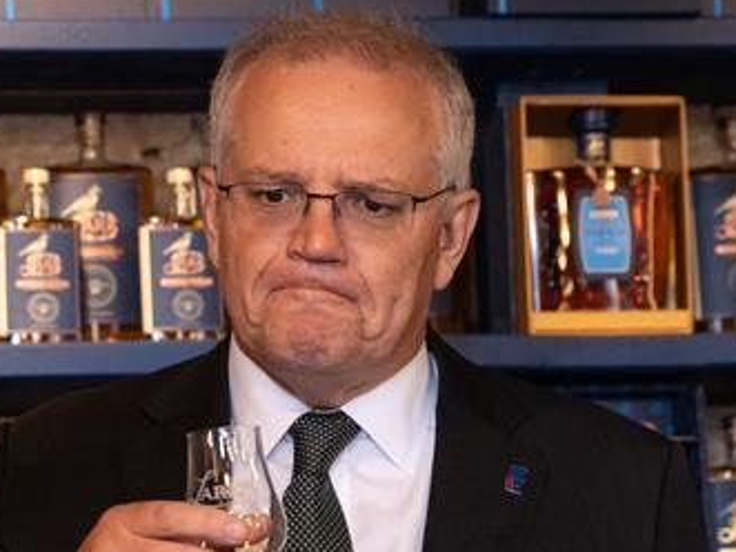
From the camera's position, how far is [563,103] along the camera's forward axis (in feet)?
9.43

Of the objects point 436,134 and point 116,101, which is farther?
point 116,101

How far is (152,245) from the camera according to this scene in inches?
112

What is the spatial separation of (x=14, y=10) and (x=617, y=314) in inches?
30.2

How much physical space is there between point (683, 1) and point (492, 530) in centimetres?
111

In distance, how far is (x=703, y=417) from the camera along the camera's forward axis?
2937 mm

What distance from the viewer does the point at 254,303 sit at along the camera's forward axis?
1.89m

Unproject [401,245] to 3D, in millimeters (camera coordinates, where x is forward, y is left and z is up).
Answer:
(1925, -26, 23)

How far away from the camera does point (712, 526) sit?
2.98 meters

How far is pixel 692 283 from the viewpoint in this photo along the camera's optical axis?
9.69ft

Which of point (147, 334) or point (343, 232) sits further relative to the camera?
point (147, 334)

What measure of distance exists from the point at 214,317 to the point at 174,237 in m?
0.10

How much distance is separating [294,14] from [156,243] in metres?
0.86

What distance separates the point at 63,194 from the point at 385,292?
1.06 m

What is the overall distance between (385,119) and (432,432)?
27cm

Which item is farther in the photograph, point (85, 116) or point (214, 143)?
point (85, 116)

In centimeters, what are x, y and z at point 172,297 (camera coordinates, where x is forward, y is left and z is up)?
(284, 22, -2)

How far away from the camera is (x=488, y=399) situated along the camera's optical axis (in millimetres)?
2036

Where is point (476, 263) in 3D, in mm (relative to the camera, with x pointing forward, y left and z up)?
(3014, -132, 15)

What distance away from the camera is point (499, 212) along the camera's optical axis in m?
2.94

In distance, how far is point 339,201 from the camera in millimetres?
1901
